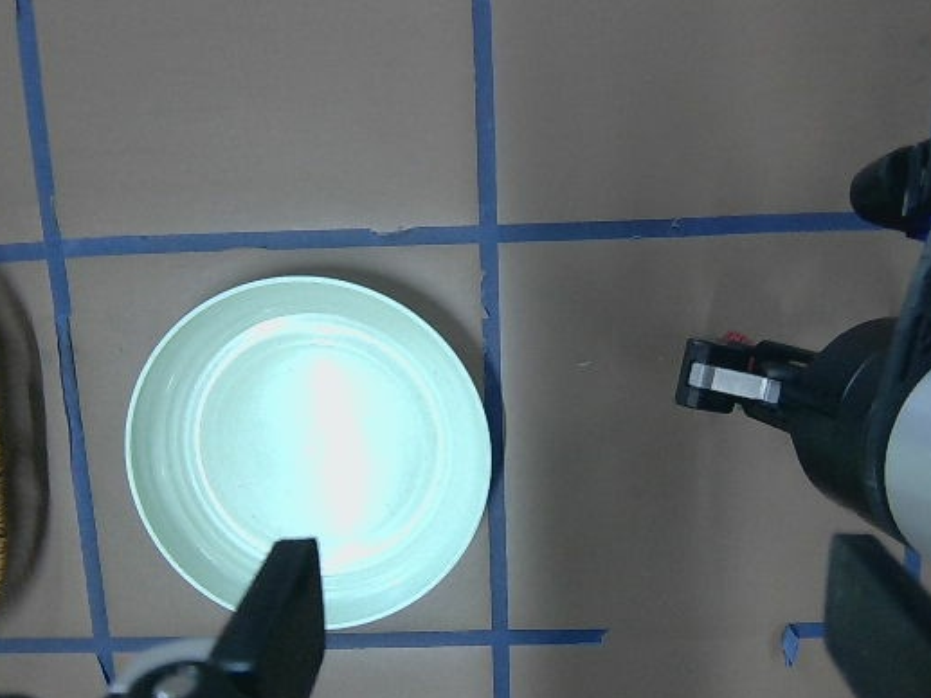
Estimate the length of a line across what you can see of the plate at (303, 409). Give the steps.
Real span ≈ 19.7 cm
Edges: (129, 416), (489, 481)
Span in the image = √((489 − 129)² + (481 − 416)²) = 366 px
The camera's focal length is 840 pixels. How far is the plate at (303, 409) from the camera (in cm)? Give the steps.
Depth = focal length × real span ÷ span in the image = 840 × 19.7 ÷ 366 = 45.2 cm
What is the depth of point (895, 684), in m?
0.118
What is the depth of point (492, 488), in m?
0.478
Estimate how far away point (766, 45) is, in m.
0.428
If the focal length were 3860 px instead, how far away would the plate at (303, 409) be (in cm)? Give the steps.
Depth = focal length × real span ÷ span in the image = 3860 × 19.7 ÷ 366 = 207.8 cm
